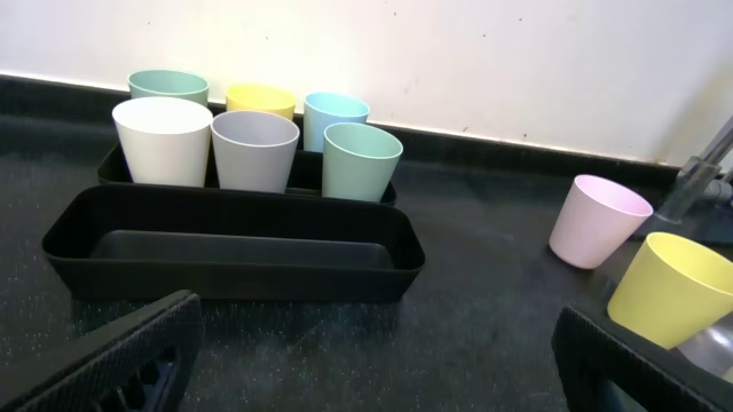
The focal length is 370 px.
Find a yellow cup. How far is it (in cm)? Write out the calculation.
Position in the image: (250, 92)
Endpoints: (227, 94), (295, 105)
Apparent span = √((295 − 227)² + (105 − 94)²) = 69 px
Real span ≈ 7.9 cm
Distance = focal length × real span / apparent span = 370 × 7.9 / 69 = 42.4 cm
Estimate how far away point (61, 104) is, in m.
0.454
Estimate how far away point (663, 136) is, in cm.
63.9
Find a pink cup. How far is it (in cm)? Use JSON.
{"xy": [604, 212], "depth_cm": 37.7}
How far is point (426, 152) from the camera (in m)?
0.558
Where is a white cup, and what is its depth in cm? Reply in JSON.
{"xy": [179, 158], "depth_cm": 31.2}
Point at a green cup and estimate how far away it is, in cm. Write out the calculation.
Position in the image: (360, 175)
Endpoints: (323, 159), (395, 165)
Apparent span = √((395 − 323)² + (165 − 159)²) = 72 px
Real span ≈ 7.0 cm
Distance = focal length × real span / apparent span = 370 × 7.0 / 72 = 36.0 cm
